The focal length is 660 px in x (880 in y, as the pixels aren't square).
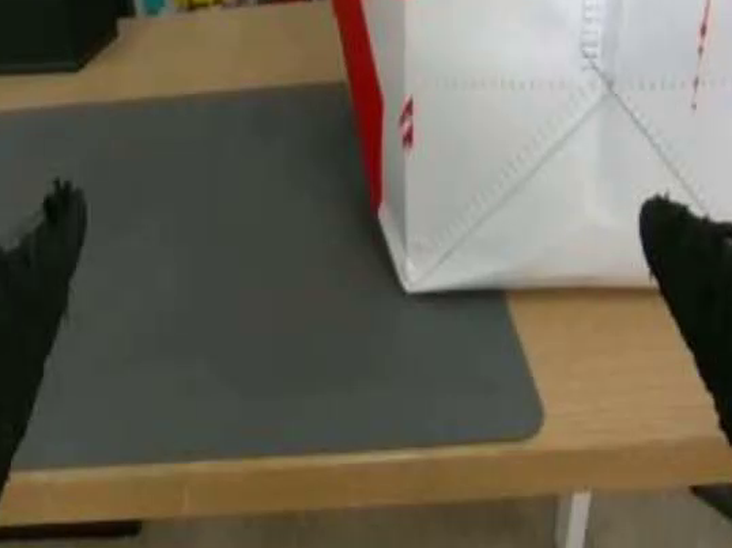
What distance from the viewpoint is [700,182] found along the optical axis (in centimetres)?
37.6

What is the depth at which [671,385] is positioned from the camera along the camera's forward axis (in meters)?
0.368

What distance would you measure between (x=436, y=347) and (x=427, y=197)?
0.065 m

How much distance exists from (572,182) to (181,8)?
2.909ft

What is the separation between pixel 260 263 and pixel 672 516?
116.9cm

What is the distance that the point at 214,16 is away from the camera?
2.755 feet

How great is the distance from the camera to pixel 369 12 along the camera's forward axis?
36.8cm

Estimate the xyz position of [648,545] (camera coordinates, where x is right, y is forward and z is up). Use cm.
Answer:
(52.2, 130.4, -37.8)

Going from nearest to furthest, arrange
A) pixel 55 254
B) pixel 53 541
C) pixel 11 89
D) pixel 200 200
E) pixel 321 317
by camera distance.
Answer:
pixel 55 254 → pixel 321 317 → pixel 200 200 → pixel 11 89 → pixel 53 541

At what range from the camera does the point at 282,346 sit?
0.391m

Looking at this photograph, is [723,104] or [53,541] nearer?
[723,104]

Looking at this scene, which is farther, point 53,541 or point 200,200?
point 53,541

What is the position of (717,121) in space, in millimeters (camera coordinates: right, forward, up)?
(187, 365, 62)

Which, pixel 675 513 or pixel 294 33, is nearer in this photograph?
pixel 294 33

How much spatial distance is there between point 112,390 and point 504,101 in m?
0.247

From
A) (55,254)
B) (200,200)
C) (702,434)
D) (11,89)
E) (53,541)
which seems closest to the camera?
(55,254)

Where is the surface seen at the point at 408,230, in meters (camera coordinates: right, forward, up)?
(0.024, 0.390, 0.019)

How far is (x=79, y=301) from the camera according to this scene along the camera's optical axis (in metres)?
0.419

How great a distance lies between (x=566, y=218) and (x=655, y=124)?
0.192ft

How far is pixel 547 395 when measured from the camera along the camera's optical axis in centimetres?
36.6

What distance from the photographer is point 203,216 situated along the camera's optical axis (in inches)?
19.18

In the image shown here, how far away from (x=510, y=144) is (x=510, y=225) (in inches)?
1.44

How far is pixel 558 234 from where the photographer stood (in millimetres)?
386
